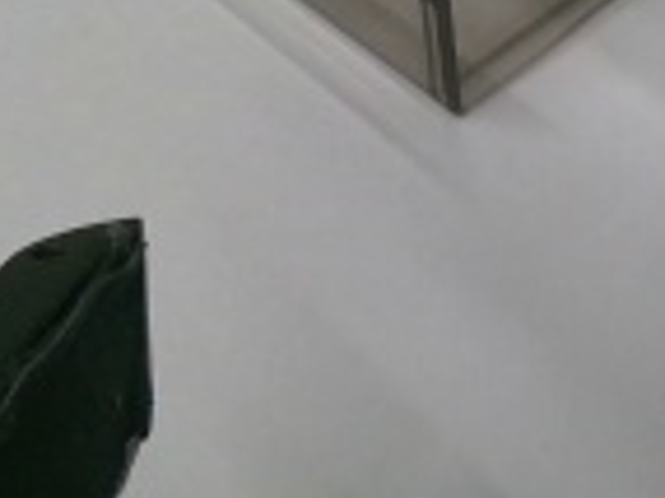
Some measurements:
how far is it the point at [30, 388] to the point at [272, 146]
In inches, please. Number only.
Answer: 5.2
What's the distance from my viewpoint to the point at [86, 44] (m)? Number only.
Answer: 0.225
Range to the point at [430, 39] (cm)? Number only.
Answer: 18.7
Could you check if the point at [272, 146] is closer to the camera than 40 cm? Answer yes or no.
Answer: yes
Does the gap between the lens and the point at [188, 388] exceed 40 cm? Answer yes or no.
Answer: no
